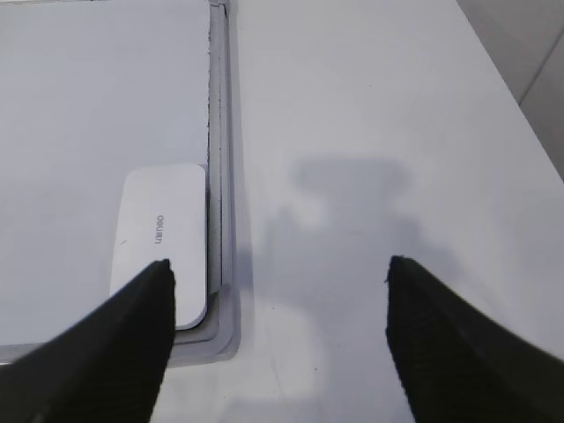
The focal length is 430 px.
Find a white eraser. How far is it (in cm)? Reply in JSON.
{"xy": [161, 225], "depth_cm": 30.2}
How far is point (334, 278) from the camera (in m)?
0.32
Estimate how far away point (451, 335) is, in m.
0.08
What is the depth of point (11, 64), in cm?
45.4
